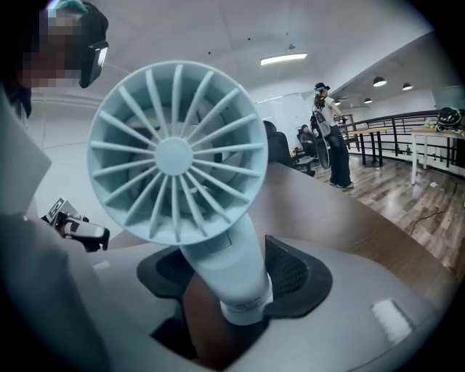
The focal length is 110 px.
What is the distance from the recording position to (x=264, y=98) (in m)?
2.975

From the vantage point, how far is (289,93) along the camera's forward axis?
2780 millimetres

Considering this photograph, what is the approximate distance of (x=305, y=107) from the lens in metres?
2.790

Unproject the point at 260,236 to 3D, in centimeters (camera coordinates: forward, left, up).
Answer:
(17.7, -4.9, -9.5)

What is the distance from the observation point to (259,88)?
114.32 inches

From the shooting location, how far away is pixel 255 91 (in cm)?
295.9

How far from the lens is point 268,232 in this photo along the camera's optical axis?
0.180 metres

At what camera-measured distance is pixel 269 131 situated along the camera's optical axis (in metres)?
0.984

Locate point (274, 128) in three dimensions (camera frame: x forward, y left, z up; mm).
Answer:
(963, -403, 512)

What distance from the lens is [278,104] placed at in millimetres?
2949

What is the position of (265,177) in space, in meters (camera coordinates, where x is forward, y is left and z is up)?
(0.520, -0.160, 0.021)

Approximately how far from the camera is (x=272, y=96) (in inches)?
114.83
